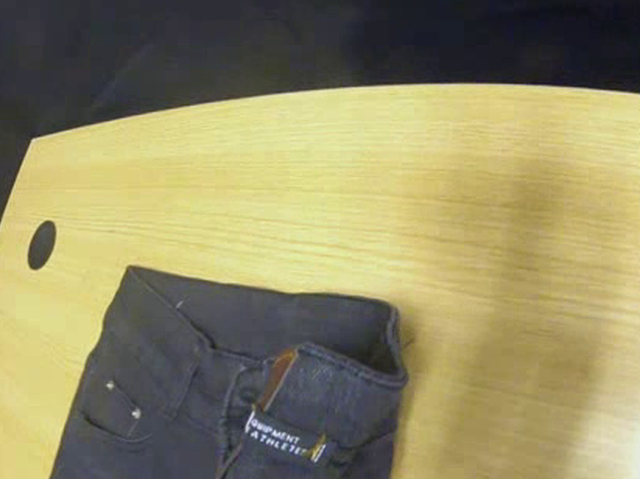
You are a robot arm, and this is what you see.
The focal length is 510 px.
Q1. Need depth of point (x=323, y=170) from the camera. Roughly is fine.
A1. ~313 millimetres

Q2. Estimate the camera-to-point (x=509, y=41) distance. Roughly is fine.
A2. ~779 millimetres

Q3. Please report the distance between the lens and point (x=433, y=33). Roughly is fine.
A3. ~739 millimetres

